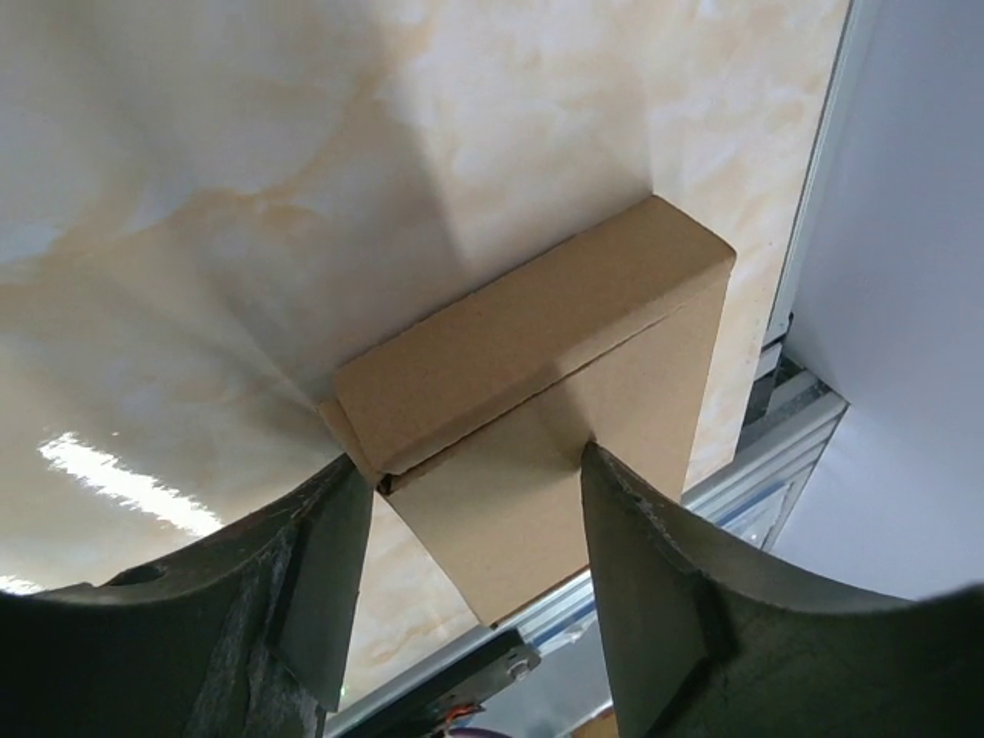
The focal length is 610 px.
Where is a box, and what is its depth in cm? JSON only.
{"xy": [469, 414], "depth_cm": 11.7}
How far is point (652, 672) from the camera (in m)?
0.087
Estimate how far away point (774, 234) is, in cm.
17.6
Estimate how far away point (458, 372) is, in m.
0.121
